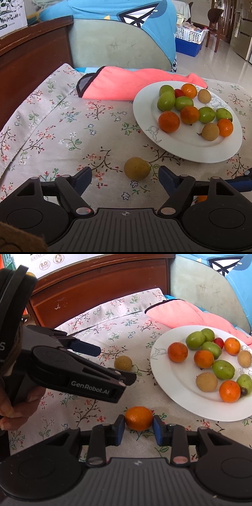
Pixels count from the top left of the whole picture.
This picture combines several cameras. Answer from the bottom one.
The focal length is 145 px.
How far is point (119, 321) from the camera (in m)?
0.338
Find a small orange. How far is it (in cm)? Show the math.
Position in the image: (139, 418)
Opposite edges: (138, 406), (138, 431)
Size in pixels = 431 − 406 = 25 px
Physical size ≈ 2.4 cm
Distance from the camera = focal length × physical size ÷ size in pixels = 145 × 2.4 ÷ 25 = 13.9 cm
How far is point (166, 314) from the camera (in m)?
0.297
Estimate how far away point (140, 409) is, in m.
0.133
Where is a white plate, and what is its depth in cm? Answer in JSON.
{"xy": [159, 370], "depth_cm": 20.1}
